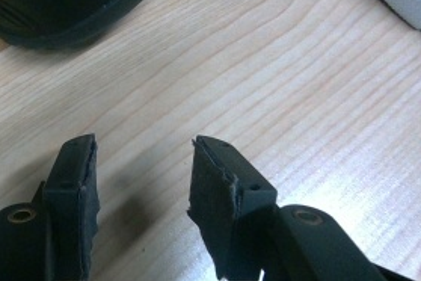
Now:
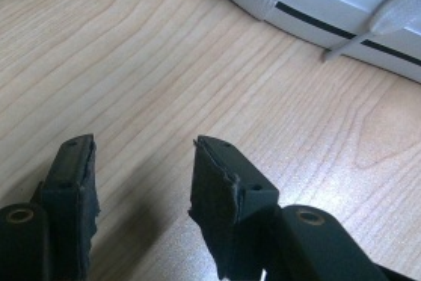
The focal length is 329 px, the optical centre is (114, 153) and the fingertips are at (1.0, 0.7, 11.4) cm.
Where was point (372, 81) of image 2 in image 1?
out of view
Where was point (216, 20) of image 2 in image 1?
[371, 24]
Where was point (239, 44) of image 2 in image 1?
[393, 50]
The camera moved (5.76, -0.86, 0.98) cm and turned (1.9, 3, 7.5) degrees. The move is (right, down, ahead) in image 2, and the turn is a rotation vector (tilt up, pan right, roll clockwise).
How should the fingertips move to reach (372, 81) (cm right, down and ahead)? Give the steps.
Match in image 1: out of view, so can't triangulate
Depth by eye: about 14.6 cm
Right of the camera: about 11.6 cm
Down from the camera: about -3.2 cm
Offset = (right, down, depth) - fingertips = (11.6, -3.2, 14.6) - (1.0, 0.7, 11.4) = (10.6, -3.9, 3.2) cm
Between the fingers? no
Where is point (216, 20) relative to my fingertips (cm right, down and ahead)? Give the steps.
Match in image 1: (371, 24)
Lens distortion: small
With the camera's turn undone = (371, 24) rotated by (-1.9, -3, -7.5) degrees = (324, 11)
Parallax in x = 324 - 216 = 108 px
Pixels from centre = 324 - 114 = 210 px
Depth = (focal length * move right - pixels from centre * move ahead) / parallax = (329 * 5.76 - 210 * 0.98) / 108 = (1895.04 - 205.8) / 108 = 1689.24 / 108 = 15.6 cm
Right of the camera = (x - centre x) * depth / focal length = (216 - 114) * 15.6 / 329 = 4.8 cm
Down from the camera = (y - centre y) * depth / focal length = (20 - 153) * 15.6 / 329 = -6.3 cm
Offset = (right, down, depth) - fingertips = (4.8, -6.3, 15.6) - (1.0, 0.7, 11.4) = (3.8, -7.0, 4.2) cm
Between the fingers? no
